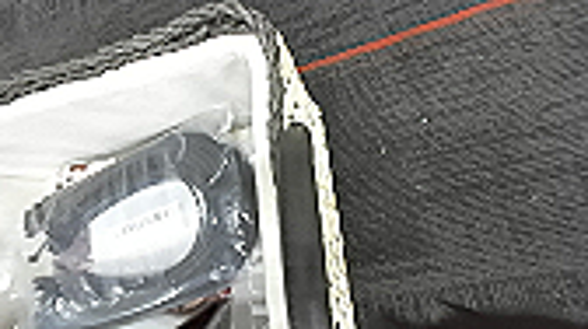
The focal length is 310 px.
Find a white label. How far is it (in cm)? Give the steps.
Location: (145, 232)
Edge pixels: (148, 190), (148, 274)
Size in the image = 274 - 190 = 84 px
True size ≈ 7.6 cm
Distance = focal length * true size / size in the image = 310 * 7.6 / 84 = 28.0 cm
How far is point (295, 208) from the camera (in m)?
0.154
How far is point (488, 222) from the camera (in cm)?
27.1
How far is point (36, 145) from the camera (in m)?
0.296
